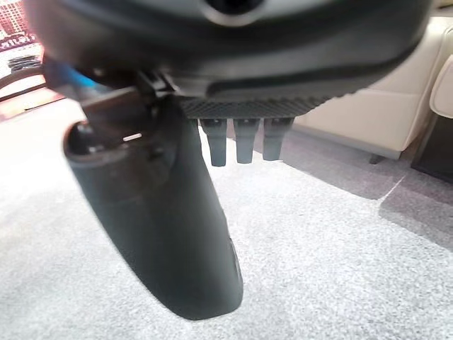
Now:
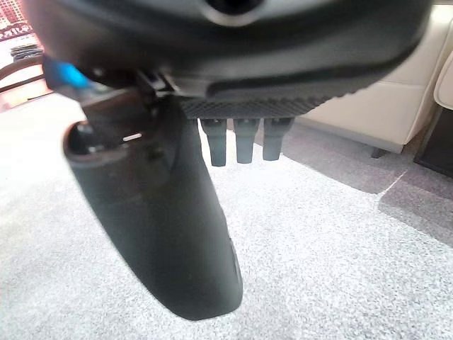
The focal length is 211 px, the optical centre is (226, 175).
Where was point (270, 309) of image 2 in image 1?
[275, 319]
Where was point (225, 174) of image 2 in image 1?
[226, 182]
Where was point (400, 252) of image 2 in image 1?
[403, 258]
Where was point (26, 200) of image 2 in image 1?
[25, 211]
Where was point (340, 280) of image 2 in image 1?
[344, 287]
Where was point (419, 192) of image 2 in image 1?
[418, 197]
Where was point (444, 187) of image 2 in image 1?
[441, 192]
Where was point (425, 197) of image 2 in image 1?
[424, 202]
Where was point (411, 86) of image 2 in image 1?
[406, 94]
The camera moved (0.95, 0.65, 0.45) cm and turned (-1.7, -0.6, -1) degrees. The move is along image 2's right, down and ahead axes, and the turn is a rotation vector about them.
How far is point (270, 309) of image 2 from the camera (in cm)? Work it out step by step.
Same point in image 1: (275, 319)
Lens distortion: small
Without the rotation = (275, 319) rotated by (1.7, 0.6, 1) degrees = (274, 311)
Shift in x = 274 − 270 = 4 px, too small to triangulate
Depth ≈ 36.6 cm
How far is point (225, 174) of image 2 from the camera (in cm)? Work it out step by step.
Same point in image 1: (226, 182)
Lens distortion: small
Without the rotation = (226, 182) rotated by (1.7, 0.6, 1) degrees = (228, 176)
Shift in x = 228 − 225 = 3 px, too small to triangulate
Depth ≈ 70.2 cm
